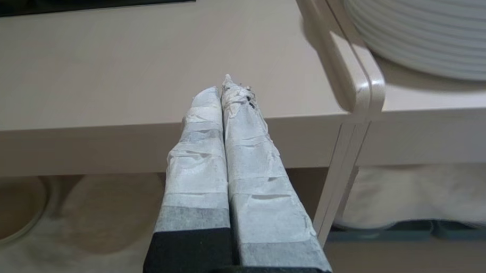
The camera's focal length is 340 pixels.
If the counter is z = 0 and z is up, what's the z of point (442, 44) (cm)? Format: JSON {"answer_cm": 4.4}
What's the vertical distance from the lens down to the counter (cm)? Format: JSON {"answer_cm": 25.4}
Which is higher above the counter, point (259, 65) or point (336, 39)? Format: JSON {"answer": "point (336, 39)"}
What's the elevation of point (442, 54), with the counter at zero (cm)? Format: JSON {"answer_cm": 3.3}
